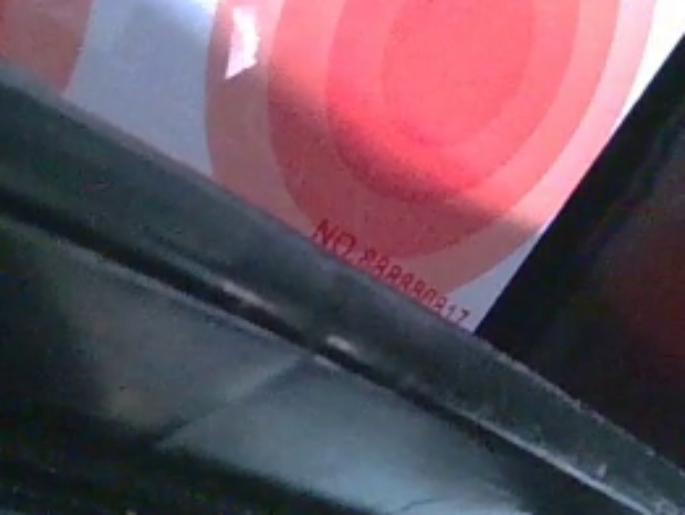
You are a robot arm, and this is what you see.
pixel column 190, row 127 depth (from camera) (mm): 83
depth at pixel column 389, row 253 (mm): 102
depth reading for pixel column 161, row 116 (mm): 82
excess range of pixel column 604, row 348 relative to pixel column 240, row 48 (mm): 36
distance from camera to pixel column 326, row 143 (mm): 92
